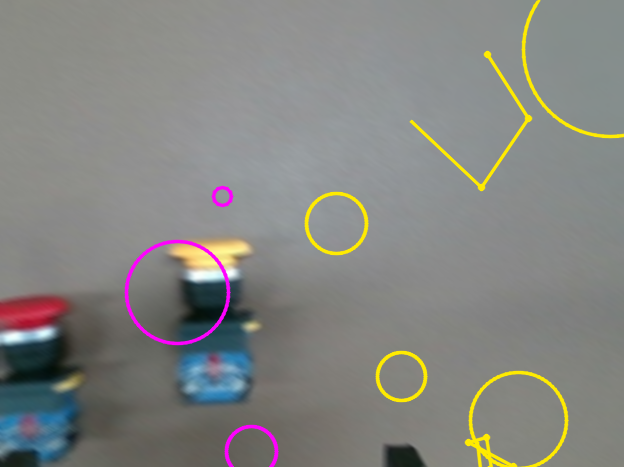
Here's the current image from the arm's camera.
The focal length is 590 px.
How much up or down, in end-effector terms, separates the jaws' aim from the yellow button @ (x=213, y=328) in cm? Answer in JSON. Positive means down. {"down_cm": -0.5}
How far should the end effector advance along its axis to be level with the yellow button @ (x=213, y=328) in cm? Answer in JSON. {"value_cm": 12.5}
